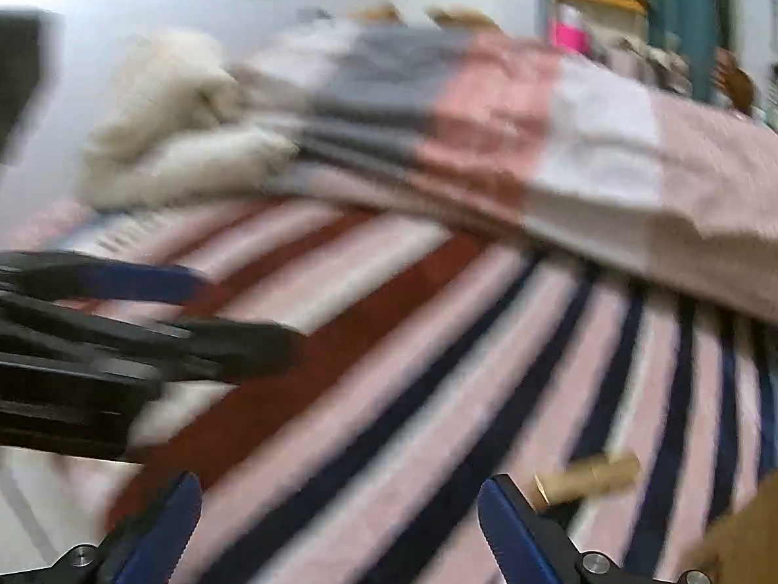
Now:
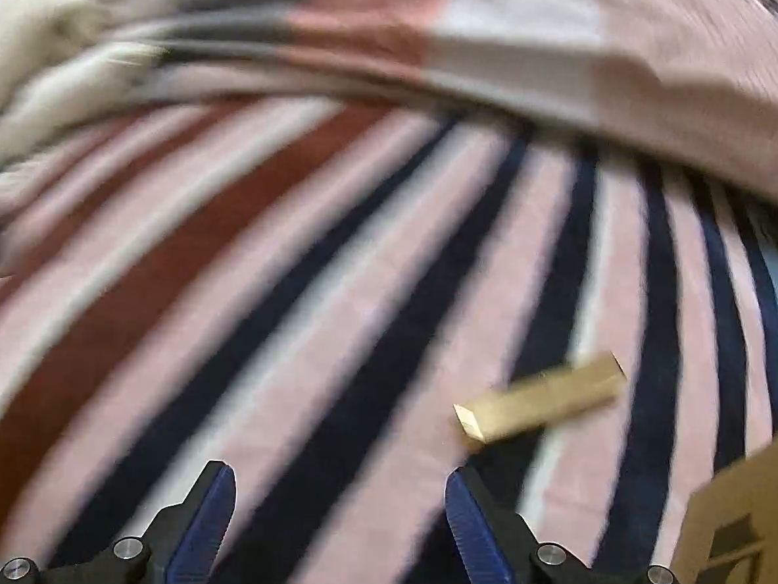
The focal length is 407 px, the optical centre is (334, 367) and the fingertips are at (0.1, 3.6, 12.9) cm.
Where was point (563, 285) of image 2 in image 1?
[607, 402]
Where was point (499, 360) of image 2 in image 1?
[559, 453]
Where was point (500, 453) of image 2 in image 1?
[554, 514]
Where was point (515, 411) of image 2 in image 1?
[568, 484]
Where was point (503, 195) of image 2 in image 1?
[571, 329]
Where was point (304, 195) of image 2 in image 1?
[430, 314]
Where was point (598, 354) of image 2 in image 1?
[626, 453]
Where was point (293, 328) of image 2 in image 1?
[427, 416]
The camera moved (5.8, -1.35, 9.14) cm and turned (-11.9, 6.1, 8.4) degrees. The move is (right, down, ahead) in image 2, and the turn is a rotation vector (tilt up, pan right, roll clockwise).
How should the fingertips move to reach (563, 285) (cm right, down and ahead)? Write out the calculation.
Same point in image 1: (607, 402)
Lens distortion: too large to triangulate
Depth by eye ≈ 21.0 cm
Right of the camera ≈ 13.6 cm
Down from the camera ≈ -4.9 cm
From the fingertips = (right, down, depth) − fingertips = (13.6, -4.9, 21.0) − (0.1, 3.6, 12.9) = (13.5, -8.5, 8.1) cm
Would the fingertips close on that exact spot? no
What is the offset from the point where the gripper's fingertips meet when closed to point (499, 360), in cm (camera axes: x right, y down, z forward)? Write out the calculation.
Same point in image 1: (559, 453)
Lens distortion: too large to triangulate
Depth by eye ≈ 18.9 cm
Right of the camera ≈ 8.1 cm
Down from the camera ≈ -0.3 cm
From the fingertips = (right, down, depth) − fingertips = (8.1, -0.3, 18.9) − (0.1, 3.6, 12.9) = (8.0, -3.9, 6.0) cm
Would the fingertips close on that exact spot? no
